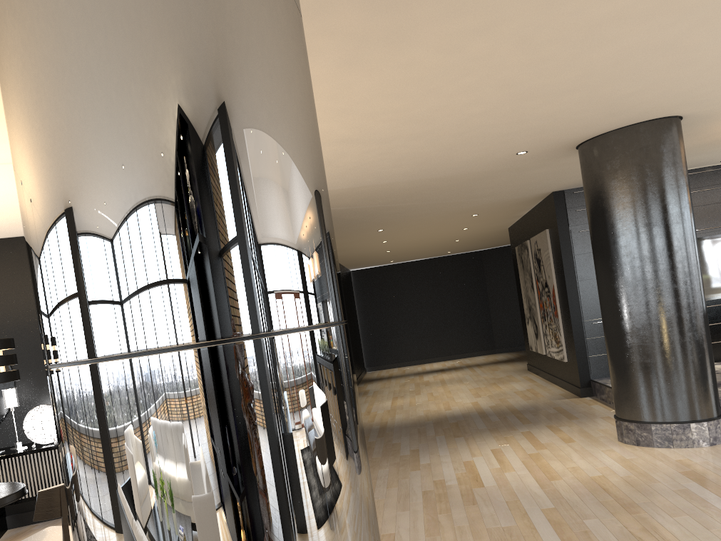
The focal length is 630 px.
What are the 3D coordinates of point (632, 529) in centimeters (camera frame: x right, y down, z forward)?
(162, 153, 361)

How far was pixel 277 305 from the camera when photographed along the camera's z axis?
95 centimetres

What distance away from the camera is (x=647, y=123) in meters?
5.34

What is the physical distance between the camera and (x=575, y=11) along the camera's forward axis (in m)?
3.04

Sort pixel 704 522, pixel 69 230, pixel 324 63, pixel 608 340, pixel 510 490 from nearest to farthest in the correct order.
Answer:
pixel 69 230 < pixel 324 63 < pixel 704 522 < pixel 510 490 < pixel 608 340

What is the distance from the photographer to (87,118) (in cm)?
90

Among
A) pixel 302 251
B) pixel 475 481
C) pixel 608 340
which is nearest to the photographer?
pixel 302 251

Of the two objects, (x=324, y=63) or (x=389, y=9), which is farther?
(x=324, y=63)

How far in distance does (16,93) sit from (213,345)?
505mm

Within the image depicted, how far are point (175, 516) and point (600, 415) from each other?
6.85 m

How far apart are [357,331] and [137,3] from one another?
15169 mm

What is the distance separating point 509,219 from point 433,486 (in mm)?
6518

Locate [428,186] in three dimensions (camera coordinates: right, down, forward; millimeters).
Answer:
(712, -874, 6738)

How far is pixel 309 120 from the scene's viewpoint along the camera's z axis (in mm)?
1152

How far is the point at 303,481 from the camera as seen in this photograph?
93cm

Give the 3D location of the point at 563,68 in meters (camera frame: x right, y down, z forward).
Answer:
(1.17, -1.16, 3.78)

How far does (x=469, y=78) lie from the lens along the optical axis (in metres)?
3.69

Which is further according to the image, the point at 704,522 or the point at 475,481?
the point at 475,481

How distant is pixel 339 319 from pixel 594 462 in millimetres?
4726

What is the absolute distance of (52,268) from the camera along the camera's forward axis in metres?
0.95

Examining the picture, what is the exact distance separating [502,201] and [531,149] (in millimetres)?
2887

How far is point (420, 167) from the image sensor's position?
5.77 meters
